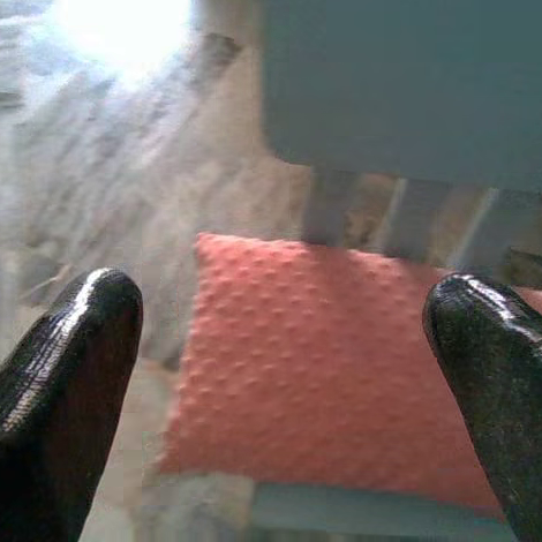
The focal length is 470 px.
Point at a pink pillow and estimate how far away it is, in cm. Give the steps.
Pixel: (313, 383)
Opposite edges: (329, 483), (357, 252)
Apparent span = √((357 − 329)² + (483 − 252)²) = 233 px
Actual span ≈ 21.9 cm
Distance = focal length × actual span ÷ apparent span = 470 × 21.9 ÷ 233 = 44.2 cm
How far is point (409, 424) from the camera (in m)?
0.397
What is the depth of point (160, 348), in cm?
80.9
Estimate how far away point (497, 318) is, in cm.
8.1
